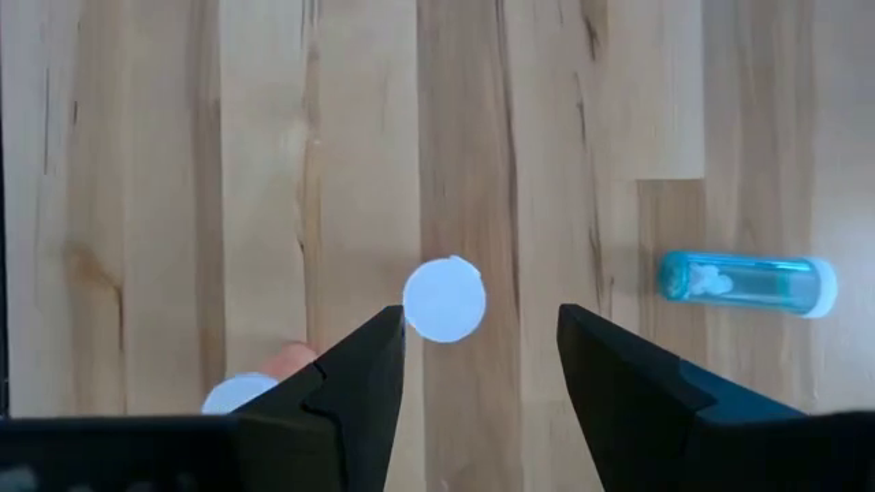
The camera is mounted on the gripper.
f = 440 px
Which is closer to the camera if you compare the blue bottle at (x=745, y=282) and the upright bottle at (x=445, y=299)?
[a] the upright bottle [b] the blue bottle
a

